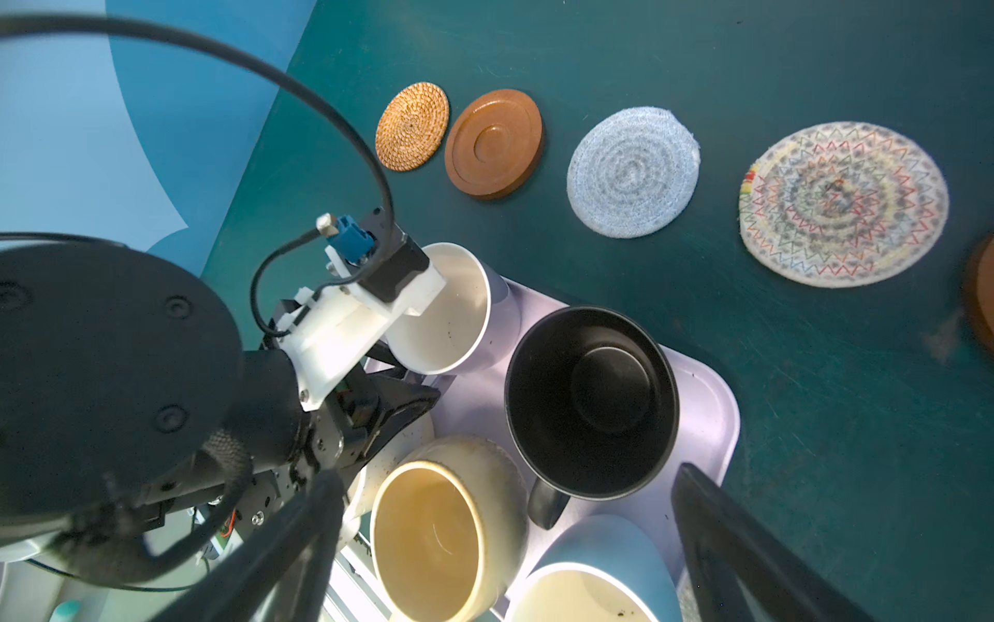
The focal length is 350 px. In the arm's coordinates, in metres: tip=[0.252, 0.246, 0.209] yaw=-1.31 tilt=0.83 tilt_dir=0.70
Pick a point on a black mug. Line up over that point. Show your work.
Black mug: at (591, 398)
Spot straight below the gripper: (601, 424)
Offset right in the image ≈ -0.006 m
Offset up in the image ≈ 0.017 m
Image right, in the arm's axes = (cos(yaw), sin(yaw)) = (cos(-1.31), sin(-1.31)) = (0.258, -0.966)
Image up, in the arm's axes = (-sin(yaw), cos(yaw)) = (0.966, 0.258)
Move = offset right × image right + offset up × image up = -0.006 × (0.258, -0.966) + 0.017 × (0.966, 0.258) = (0.015, 0.010) m
Goal = tip + move = (0.252, 0.246) + (0.015, 0.010) = (0.267, 0.256) m
Distance to move = √(0.015² + 0.010²) = 0.018 m
Lined up to begin with (within 0.02 m)? 0.018 < 0.02, so yes
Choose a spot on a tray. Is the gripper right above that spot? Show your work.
Tray: at (715, 410)
Spot straight below the gripper: (601, 424)
Offset right in the image ≈ 0.075 m
Offset up in the image ≈ 0.010 m
Image right, in the arm's axes = (cos(yaw), sin(yaw)) = (cos(-1.31), sin(-1.31)) = (0.258, -0.966)
Image up, in the arm's axes = (-sin(yaw), cos(yaw)) = (0.966, 0.258)
Move = offset right × image right + offset up × image up = 0.075 × (0.258, -0.966) + 0.010 × (0.966, 0.258) = (0.029, -0.070) m
Goal = tip + move = (0.252, 0.246) + (0.029, -0.070) = (0.281, 0.176) m
Distance to move = √(0.029² + (-0.070)²) = 0.076 m
Lined up (within 0.02 m)? 0.076 ≥ 0.02, so no
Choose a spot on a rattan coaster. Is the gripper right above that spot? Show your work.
Rattan coaster: at (412, 126)
Spot straight below the gripper: (601, 424)
Offset right in the image ≈ -0.194 m
Offset up in the image ≈ 0.307 m
Image right, in the arm's axes = (cos(yaw), sin(yaw)) = (cos(-1.31), sin(-1.31)) = (0.258, -0.966)
Image up, in the arm's axes = (-sin(yaw), cos(yaw)) = (0.966, 0.258)
Move = offset right × image right + offset up × image up = -0.194 × (0.258, -0.966) + 0.307 × (0.966, 0.258) = (0.247, 0.267) m
Goal = tip + move = (0.252, 0.246) + (0.247, 0.267) = (0.499, 0.513) m
Distance to move = √(0.247² + 0.267²) = 0.364 m
Lined up (within 0.02 m)? 0.364 ≥ 0.02, so no
